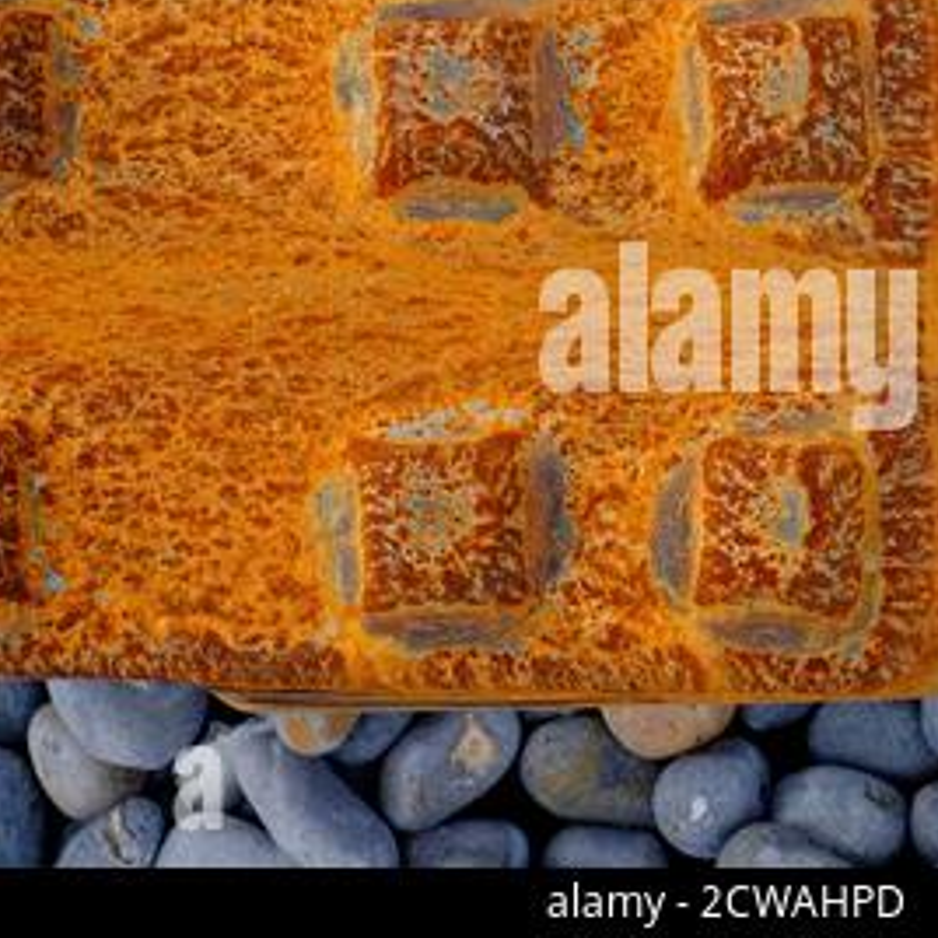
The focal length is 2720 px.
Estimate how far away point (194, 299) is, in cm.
79.1
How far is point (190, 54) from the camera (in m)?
0.798
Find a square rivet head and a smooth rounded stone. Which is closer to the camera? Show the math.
Square rivet head: pixel (456, 533), depth ~ 76.9 cm
Smooth rounded stone: pixel (306, 806), depth ~ 99.4 cm
Depths: 76.9 < 99.4
Closer: square rivet head
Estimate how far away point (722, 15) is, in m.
0.799
